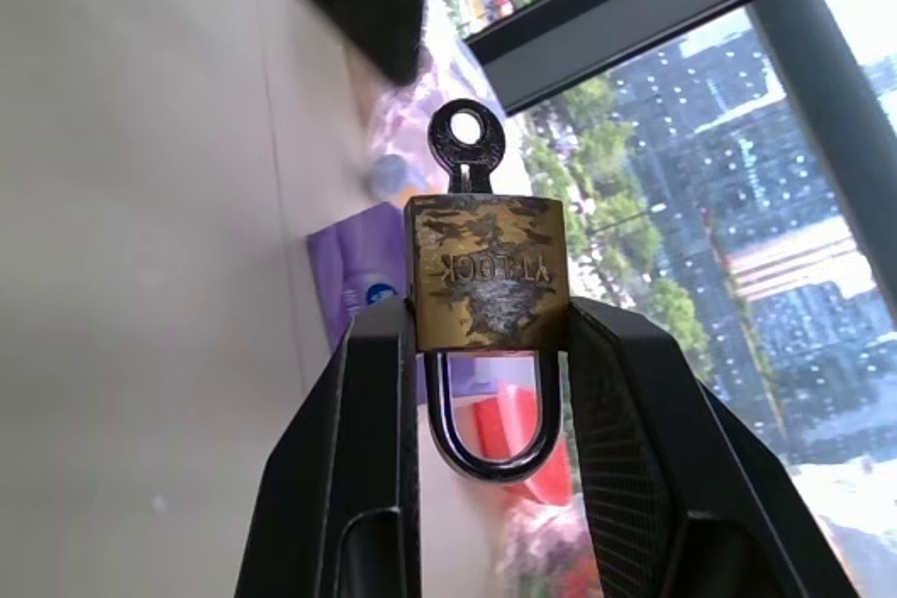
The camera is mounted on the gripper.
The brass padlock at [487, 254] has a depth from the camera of 10 centimeters.
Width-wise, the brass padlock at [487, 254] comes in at 2 centimeters.
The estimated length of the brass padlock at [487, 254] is 7 centimeters.
